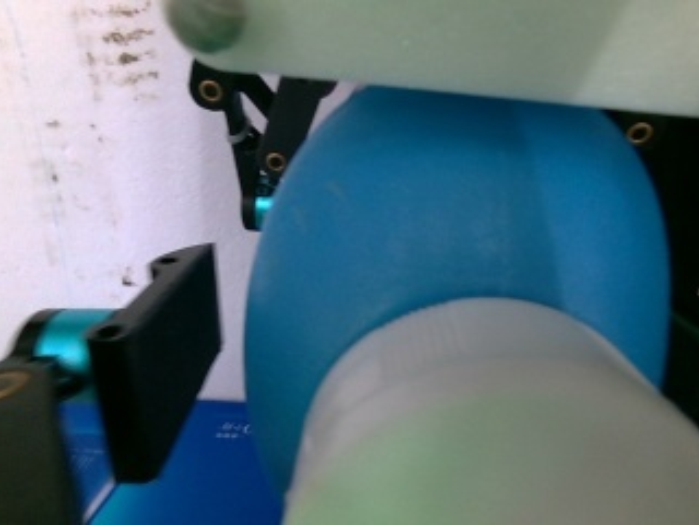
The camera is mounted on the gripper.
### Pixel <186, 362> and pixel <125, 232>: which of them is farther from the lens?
Pixel <125, 232>.

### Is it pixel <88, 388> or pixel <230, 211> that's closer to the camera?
Pixel <88, 388>.

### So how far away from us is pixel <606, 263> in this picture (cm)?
~8.0cm.

